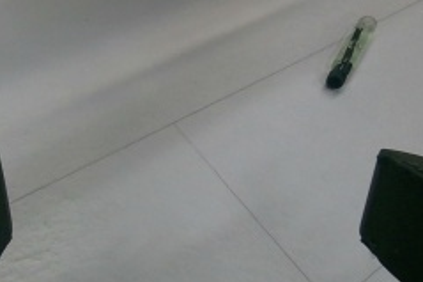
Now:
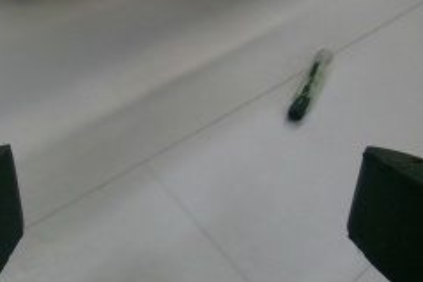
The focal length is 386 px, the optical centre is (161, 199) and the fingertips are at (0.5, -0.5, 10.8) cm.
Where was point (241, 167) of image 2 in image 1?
[276, 133]
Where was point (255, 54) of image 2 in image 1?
[293, 18]
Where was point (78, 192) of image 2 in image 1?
[104, 150]
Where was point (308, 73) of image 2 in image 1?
[349, 40]
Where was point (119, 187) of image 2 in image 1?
[147, 147]
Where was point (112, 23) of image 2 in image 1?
out of view
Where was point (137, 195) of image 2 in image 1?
[166, 156]
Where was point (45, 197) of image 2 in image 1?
[68, 154]
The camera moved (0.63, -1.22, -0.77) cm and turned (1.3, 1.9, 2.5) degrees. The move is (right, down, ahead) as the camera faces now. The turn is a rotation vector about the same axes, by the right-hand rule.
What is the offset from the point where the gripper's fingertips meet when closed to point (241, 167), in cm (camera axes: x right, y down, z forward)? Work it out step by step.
Same point in image 1: (276, 133)
Lens distortion: small
Without the rotation = (276, 133) rotated by (-1.3, -1.9, -2.5) degrees = (259, 138)
Parallax in y = 138 - 167 = -29 px
Pixels from centre = 138 - 199 = -61 px
Depth = (focal length * move down - pixels from centre * move ahead) / parallax = (386 * (-1.22) - (-61) * (-0.77)) / (-29) = (-470.92 - 46.97) / (-29) = -517.89 / (-29) = 17.9 cm
Right of the camera = (x - centre x) * depth / focal length = (241 - 161) * 17.9 / 386 = 3.7 cm
Down from the camera = (y - centre y) * depth / focal length = (167 - 199) * 17.9 / 386 = -1.5 cm
Offset = (right, down, depth) - fingertips = (3.7, -1.5, 17.9) - (0.5, -0.5, 10.8) = (3.2, -1.0, 7.1) cm
If I closed now, would that point be between the fingertips? no
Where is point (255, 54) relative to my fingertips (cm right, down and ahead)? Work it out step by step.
Same point in image 1: (293, 18)
Lens distortion: small
Without the rotation = (293, 18) rotated by (-1.3, -1.9, -2.5) degrees = (270, 25)
Parallax in y = 25 - 54 = -29 px
Pixels from centre = 25 - 199 = -174 px
Depth = (focal length * move down - pixels from centre * move ahead) / parallax = (386 * (-1.22) - (-174) * (-0.77)) / (-29) = (-470.92 - 133.98) / (-29) = -604.9 / (-29) = 20.9 cm
Right of the camera = (x - centre x) * depth / focal length = (255 - 161) * 20.9 / 386 = 5.1 cm
Down from the camera = (y - centre y) * depth / focal length = (54 - 199) * 20.9 / 386 = -7.9 cm
Offset = (right, down, depth) - fingertips = (5.1, -7.9, 20.9) - (0.5, -0.5, 10.8) = (4.6, -7.4, 10.1) cm
If I closed now, would that point be between the fingertips? no
